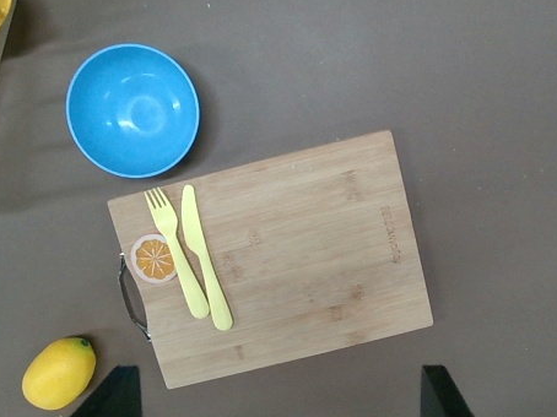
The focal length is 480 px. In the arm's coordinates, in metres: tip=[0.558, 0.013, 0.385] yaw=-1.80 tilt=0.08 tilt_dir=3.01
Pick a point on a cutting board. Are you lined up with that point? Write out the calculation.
Cutting board: pixel (309, 231)
Where the gripper would land: (300, 194)
Offset right in the picture ~ 0.010 m
Offset up in the picture ~ -0.042 m
Picture right, in the arm's axes = (cos(yaw), sin(yaw)) = (cos(-1.80), sin(-1.80)) = (-0.227, -0.974)
Picture up, in the arm's axes = (-sin(yaw), cos(yaw)) = (0.974, -0.227)
Move = offset right * picture right + offset up * picture up = 0.010 * (-0.227, -0.974) + (-0.042) * (0.974, -0.227) = (-0.043, 0.000) m
New position = tip + move = (0.558, 0.013) + (-0.043, 0.000) = (0.515, 0.013) m
Length of the move = sqrt((-0.043)**2 + 0.000**2) = 0.043 m
Lined up (within 0.02 m)? 0.043 >= 0.02, so no
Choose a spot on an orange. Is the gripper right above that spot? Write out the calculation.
Orange: pixel (151, 258)
Where the gripper would land: (300, 194)
Offset right in the picture ~ -0.170 m
Offset up in the picture ~ -0.067 m
Picture right, in the arm's axes = (cos(yaw), sin(yaw)) = (cos(-1.80), sin(-1.80)) = (-0.227, -0.974)
Picture up, in the arm's axes = (-sin(yaw), cos(yaw)) = (0.974, -0.227)
Move = offset right * picture right + offset up * picture up = -0.170 * (-0.227, -0.974) + (-0.067) * (0.974, -0.227) = (-0.027, 0.181) m
New position = tip + move = (0.558, 0.013) + (-0.027, 0.181) = (0.531, 0.194) m
Length of the move = sqrt((-0.027)**2 + 0.181**2) = 0.183 m
Lined up (within 0.02 m)? 0.183 >= 0.02, so no
